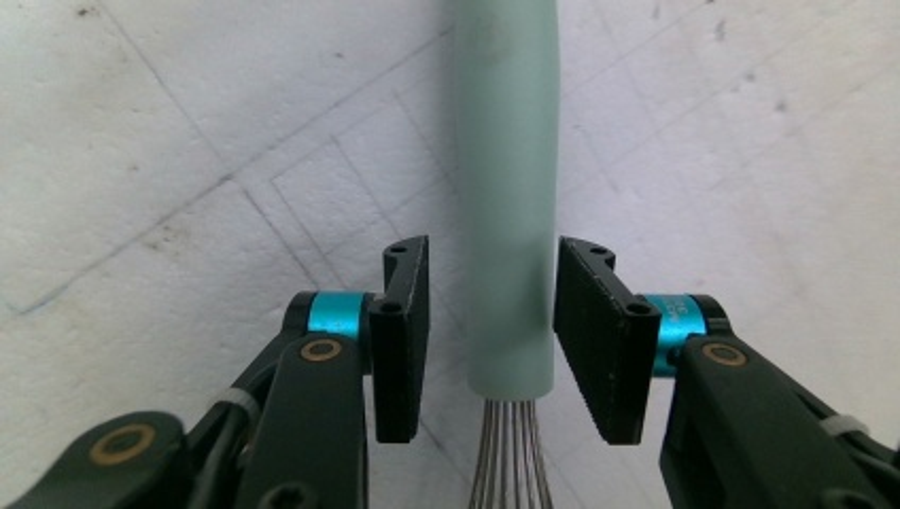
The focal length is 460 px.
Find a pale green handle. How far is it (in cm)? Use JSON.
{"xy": [508, 41], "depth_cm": 8.7}
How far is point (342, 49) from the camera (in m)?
0.114
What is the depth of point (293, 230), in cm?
12.0
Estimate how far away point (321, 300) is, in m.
0.079
